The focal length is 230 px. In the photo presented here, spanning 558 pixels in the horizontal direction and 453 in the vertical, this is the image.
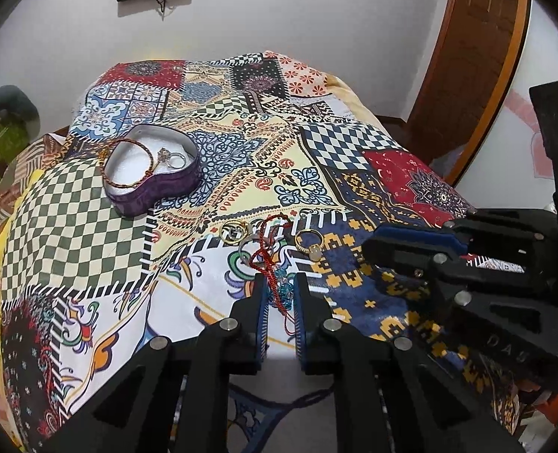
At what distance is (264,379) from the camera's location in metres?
0.087

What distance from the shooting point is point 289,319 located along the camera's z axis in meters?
0.113

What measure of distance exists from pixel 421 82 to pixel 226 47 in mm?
1667

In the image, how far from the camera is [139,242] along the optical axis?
0.173 meters

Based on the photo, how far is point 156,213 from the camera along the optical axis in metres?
0.195

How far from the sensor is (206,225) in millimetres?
155

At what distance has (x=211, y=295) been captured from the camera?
121 millimetres

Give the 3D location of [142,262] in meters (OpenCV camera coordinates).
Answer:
(-0.109, 0.029, 0.160)

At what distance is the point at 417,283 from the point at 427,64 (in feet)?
7.301

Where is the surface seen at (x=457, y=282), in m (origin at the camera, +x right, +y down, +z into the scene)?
(0.074, 0.024, 0.073)

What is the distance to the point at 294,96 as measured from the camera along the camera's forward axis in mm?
540

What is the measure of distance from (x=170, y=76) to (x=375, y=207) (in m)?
0.613

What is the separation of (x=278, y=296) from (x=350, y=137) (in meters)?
0.261

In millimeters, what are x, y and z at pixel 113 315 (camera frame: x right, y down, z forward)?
(-116, 63, 121)

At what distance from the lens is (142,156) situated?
19.9 centimetres

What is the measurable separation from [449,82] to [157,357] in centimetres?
218.3

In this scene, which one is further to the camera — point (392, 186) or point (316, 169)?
point (392, 186)

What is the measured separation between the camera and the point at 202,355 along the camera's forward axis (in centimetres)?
6.2

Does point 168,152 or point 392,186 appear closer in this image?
point 168,152

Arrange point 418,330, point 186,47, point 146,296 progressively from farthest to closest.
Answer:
point 186,47
point 146,296
point 418,330

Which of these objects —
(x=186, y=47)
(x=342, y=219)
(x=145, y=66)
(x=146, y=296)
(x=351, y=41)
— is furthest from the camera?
(x=351, y=41)

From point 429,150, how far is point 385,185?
1866mm
